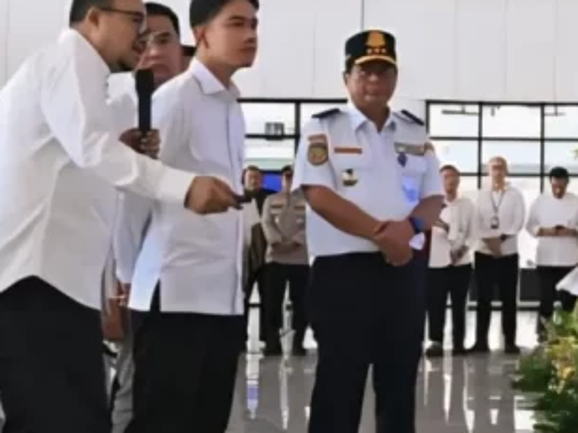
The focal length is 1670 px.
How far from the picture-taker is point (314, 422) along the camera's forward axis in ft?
16.8

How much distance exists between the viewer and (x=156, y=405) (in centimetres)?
437

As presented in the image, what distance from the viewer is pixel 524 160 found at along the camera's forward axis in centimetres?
1955

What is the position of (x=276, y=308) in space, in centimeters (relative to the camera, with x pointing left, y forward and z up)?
(9, 1356, -74)

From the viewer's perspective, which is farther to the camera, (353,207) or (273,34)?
(273,34)

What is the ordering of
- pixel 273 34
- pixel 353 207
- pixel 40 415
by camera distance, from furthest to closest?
pixel 273 34 → pixel 353 207 → pixel 40 415

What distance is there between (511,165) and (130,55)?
15.8m

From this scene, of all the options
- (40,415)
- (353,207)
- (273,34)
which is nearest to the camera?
(40,415)

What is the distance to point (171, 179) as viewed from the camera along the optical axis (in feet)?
11.9

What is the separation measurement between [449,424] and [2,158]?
4855 millimetres

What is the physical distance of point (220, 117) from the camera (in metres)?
4.51

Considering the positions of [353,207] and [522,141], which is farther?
[522,141]

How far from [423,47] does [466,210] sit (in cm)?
569

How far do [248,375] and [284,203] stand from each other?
6.92 ft

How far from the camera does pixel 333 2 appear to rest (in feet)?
62.4

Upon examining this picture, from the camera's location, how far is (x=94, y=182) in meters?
3.83

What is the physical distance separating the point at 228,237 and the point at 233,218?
0.18 feet

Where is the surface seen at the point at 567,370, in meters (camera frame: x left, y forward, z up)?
(-1.38, 8.23, -0.77)

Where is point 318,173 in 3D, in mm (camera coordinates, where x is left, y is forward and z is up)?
(-89, 4991, 128)

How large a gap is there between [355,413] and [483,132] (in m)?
14.5

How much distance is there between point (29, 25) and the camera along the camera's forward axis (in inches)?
760

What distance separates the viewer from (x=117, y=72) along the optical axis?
14.6ft
